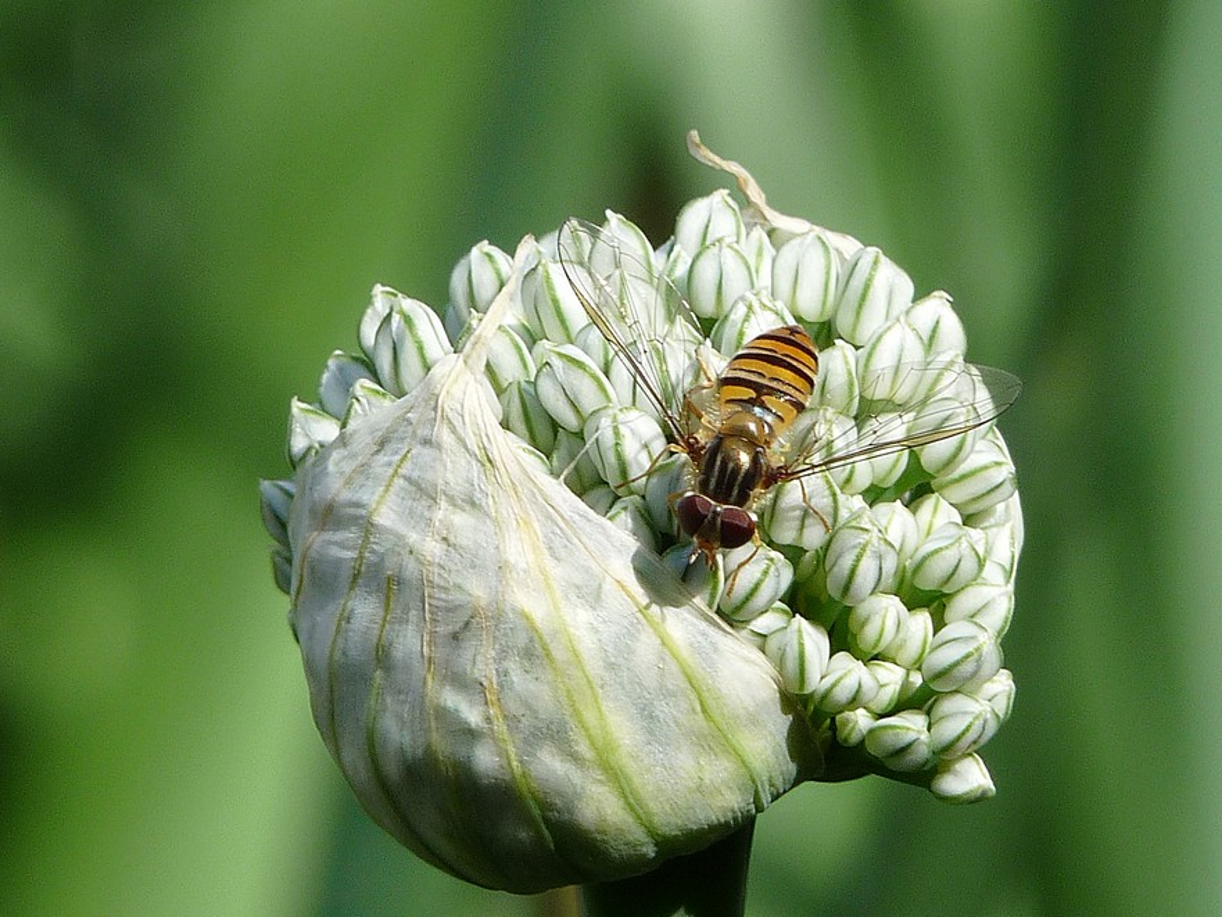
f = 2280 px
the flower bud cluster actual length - 0.038 metres
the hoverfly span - 0.023 metres
